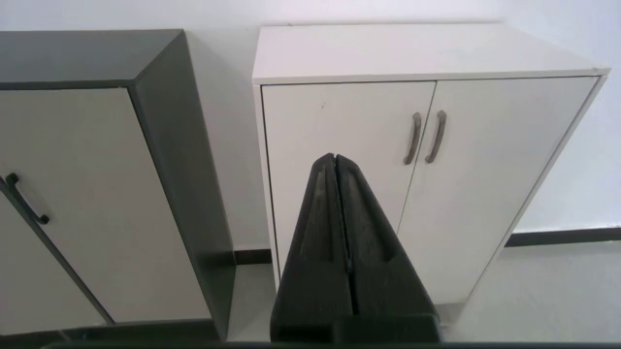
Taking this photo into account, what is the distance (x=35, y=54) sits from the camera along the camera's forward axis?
0.515m

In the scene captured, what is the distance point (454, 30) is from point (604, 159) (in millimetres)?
737

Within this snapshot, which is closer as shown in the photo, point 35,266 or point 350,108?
point 350,108

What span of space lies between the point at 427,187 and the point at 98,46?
2.061ft

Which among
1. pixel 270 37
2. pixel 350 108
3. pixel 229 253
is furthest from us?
pixel 229 253

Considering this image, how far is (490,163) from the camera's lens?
0.556 metres

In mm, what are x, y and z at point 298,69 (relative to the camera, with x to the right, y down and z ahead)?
(-12, -156, 454)

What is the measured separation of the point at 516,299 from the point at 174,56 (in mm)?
1180

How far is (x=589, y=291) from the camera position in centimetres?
103.6

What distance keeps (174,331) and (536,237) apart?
1257 millimetres

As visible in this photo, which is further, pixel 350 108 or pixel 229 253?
pixel 229 253

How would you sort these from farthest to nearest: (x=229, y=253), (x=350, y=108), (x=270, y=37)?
(x=229, y=253) → (x=270, y=37) → (x=350, y=108)

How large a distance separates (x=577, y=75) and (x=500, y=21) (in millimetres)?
301

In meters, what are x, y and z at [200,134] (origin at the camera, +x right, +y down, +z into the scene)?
(-0.242, -0.101, 0.725)

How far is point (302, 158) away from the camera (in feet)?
1.713

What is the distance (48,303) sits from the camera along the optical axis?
73.0 centimetres

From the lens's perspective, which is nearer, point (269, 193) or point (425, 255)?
point (269, 193)

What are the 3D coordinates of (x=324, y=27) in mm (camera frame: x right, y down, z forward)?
(36, -308, 648)

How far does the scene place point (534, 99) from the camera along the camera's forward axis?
48.1cm

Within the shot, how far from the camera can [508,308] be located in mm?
992

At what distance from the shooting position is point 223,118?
30.53 inches

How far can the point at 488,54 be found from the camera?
50.8cm

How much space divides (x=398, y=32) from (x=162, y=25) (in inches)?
18.45
